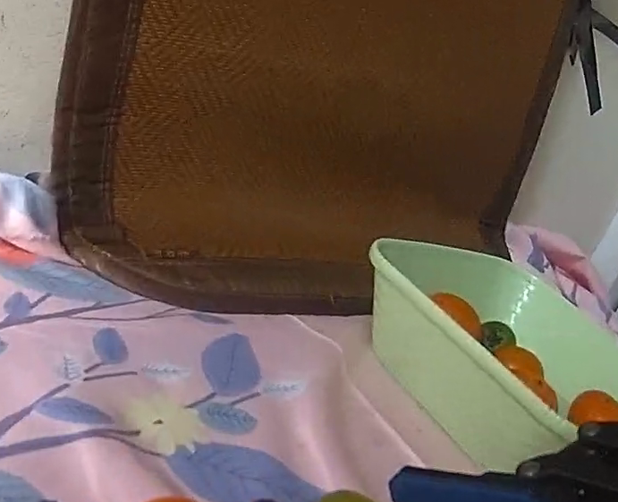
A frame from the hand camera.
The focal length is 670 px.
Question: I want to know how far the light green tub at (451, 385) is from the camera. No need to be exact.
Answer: 306mm.

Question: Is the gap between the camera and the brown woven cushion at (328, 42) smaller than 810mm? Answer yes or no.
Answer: Yes.

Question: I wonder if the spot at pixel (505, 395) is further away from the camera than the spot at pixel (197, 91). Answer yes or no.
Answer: No.

